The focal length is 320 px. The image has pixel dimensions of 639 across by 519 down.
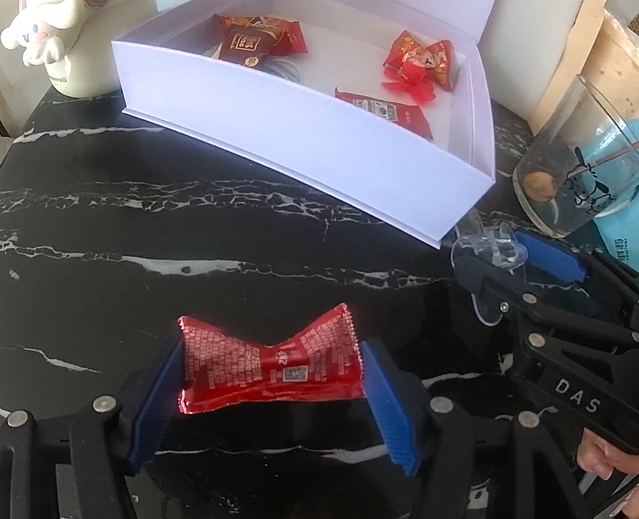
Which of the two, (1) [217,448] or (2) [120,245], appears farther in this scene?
(2) [120,245]

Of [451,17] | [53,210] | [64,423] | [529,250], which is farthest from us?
[451,17]

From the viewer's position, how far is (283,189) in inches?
6.66

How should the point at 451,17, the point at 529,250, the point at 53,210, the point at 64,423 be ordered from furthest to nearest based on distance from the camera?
1. the point at 451,17
2. the point at 529,250
3. the point at 53,210
4. the point at 64,423

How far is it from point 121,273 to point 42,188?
88 millimetres

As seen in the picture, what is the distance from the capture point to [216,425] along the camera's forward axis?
4.40 inches

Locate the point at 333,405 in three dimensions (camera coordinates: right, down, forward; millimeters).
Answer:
(7, 62, 126)

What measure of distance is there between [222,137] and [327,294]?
106mm

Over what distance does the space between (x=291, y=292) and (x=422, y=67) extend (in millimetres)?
214

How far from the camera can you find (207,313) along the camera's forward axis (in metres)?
0.131

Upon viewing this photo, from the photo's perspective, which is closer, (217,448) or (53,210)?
(217,448)

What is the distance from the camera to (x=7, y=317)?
0.101 meters

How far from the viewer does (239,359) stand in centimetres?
10.5

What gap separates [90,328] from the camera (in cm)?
11.4

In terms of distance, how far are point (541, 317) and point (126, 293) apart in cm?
17.8

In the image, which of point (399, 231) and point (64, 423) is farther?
point (399, 231)

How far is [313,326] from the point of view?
4.64 inches

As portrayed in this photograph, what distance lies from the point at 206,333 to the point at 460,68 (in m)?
0.322

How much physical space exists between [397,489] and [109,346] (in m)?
0.143

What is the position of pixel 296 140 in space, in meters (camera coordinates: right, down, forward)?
(-0.010, -0.059, 0.151)

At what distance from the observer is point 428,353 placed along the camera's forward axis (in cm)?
14.6

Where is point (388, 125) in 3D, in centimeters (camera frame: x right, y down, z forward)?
(3.1, -5.6, 12.5)

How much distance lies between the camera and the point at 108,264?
12.9 cm
